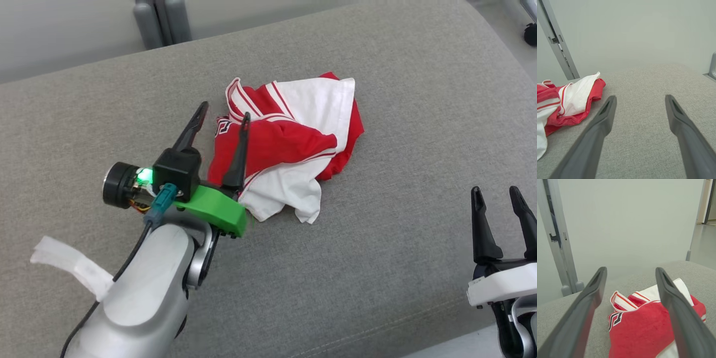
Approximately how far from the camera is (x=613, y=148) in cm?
20.8

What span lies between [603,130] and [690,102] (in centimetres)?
24.7

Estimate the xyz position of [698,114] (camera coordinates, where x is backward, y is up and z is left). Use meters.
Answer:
(-0.239, -0.050, -0.148)

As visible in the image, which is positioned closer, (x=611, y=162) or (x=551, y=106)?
(x=611, y=162)

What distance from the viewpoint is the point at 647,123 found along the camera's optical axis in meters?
0.238

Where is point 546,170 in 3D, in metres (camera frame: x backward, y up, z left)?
(-0.197, -0.127, 0.126)

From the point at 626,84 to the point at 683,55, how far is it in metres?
0.627

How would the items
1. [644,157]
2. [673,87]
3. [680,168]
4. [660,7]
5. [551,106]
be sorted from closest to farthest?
[680,168] < [644,157] < [551,106] < [673,87] < [660,7]

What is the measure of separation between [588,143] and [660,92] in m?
0.272

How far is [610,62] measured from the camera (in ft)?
2.517

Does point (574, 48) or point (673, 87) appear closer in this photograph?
point (673, 87)

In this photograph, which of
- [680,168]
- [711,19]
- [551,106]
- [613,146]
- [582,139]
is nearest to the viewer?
[582,139]

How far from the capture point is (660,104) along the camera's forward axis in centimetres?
27.4

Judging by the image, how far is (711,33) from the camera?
0.752m

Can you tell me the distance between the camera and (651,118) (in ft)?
0.806

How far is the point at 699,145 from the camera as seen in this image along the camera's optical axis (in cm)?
6.2

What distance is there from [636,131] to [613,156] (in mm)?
57

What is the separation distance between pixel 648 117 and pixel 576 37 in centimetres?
62.2

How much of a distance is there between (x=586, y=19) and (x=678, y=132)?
71.6cm

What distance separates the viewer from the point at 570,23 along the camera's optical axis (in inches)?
24.98

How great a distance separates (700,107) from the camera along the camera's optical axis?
25.2cm

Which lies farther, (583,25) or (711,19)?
(711,19)

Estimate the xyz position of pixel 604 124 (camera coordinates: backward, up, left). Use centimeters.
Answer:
(-8.2, -2.3, 1.4)
